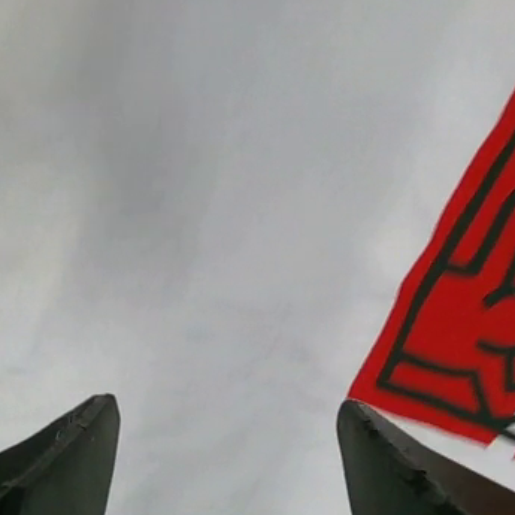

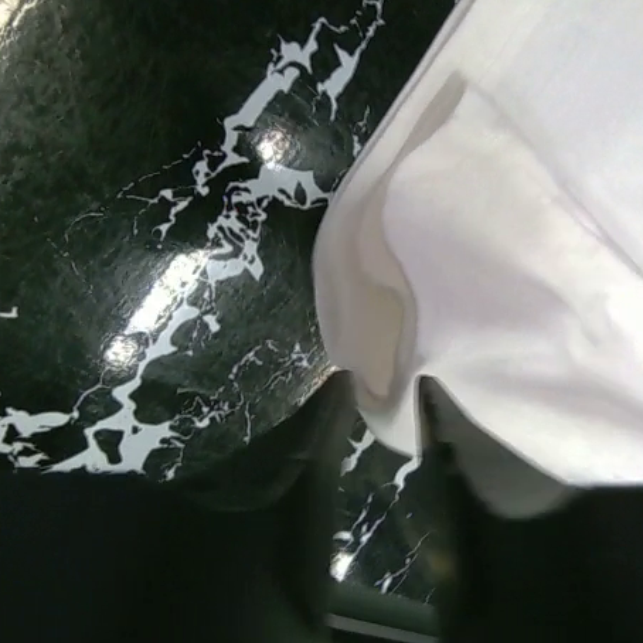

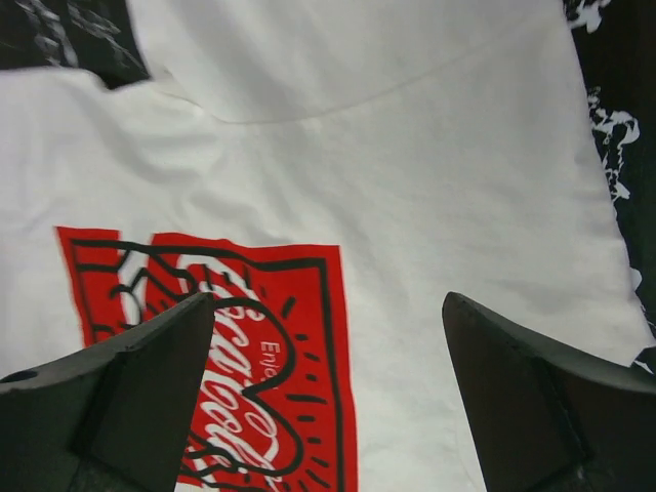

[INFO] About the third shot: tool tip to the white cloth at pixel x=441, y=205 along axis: 9.6 cm.
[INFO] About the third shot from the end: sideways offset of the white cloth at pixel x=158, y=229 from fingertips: Left: 3.0 cm.
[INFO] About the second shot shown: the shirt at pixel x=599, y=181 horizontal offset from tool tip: Right: 9.1 cm.
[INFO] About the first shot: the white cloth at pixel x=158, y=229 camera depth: 23.6 cm.
